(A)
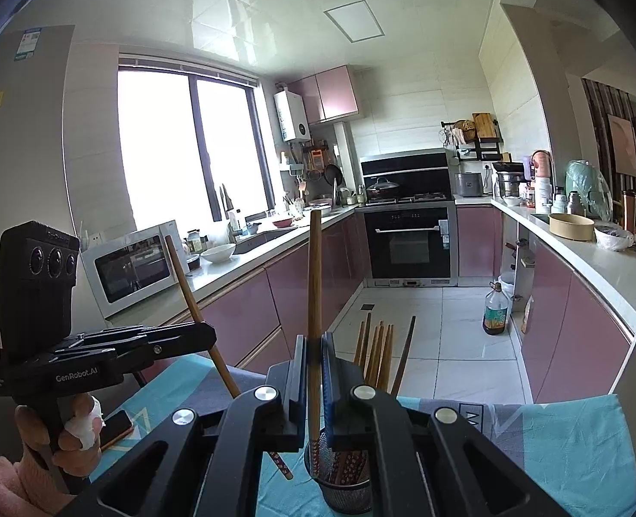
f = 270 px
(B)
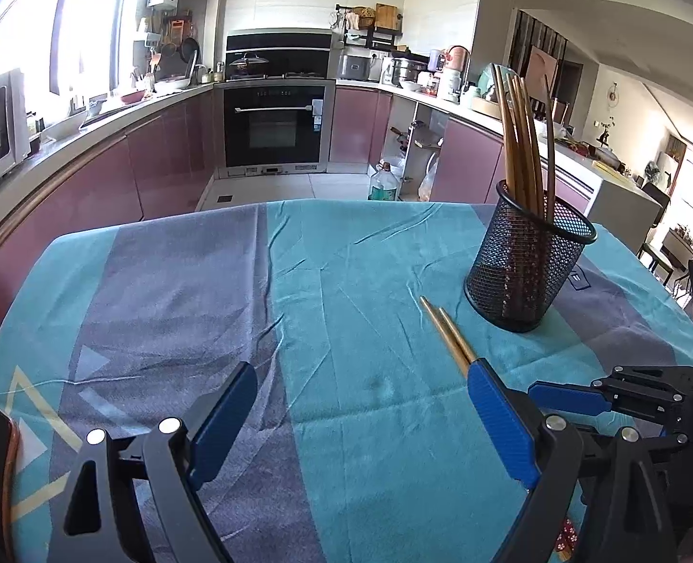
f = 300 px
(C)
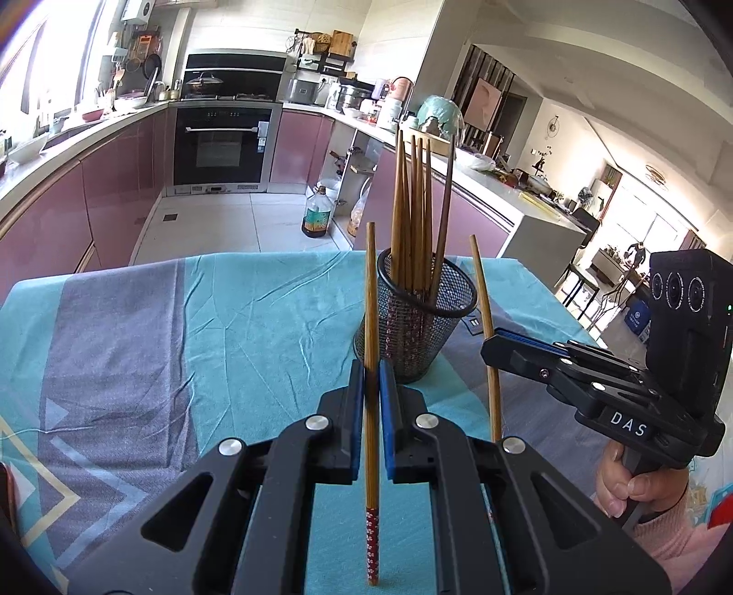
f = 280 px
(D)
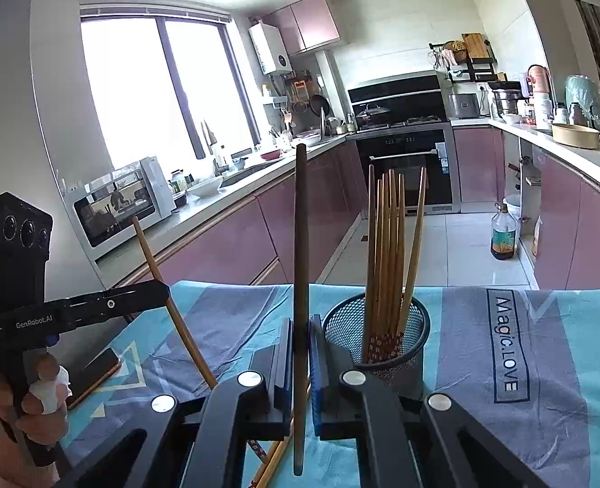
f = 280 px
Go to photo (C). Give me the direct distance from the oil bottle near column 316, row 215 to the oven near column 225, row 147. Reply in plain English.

I get 0.97 m.

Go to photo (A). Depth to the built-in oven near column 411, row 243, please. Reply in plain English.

Roughly 2.19 m from the viewpoint.

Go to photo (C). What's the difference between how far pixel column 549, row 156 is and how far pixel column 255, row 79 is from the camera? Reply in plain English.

By about 1.99 m.

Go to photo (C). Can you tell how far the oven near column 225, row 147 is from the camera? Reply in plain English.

It's about 1.71 m away.

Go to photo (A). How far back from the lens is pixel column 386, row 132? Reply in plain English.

About 2.44 m.

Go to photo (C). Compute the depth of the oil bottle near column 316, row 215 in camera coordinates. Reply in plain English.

It's roughly 1.70 m from the lens.

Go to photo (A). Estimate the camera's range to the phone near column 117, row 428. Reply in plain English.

0.31 m from the camera.

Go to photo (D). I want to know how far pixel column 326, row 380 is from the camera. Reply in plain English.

Estimated at 0.08 m.

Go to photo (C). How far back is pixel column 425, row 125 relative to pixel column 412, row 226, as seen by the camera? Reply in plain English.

Just about 0.95 m.

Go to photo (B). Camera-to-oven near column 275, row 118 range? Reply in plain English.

That's 1.88 m.

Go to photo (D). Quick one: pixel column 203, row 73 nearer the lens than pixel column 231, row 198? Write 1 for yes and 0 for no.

0

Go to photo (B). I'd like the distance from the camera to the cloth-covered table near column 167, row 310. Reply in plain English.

I'd estimate 0.18 m.

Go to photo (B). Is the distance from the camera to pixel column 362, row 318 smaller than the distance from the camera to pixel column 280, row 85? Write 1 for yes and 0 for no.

1

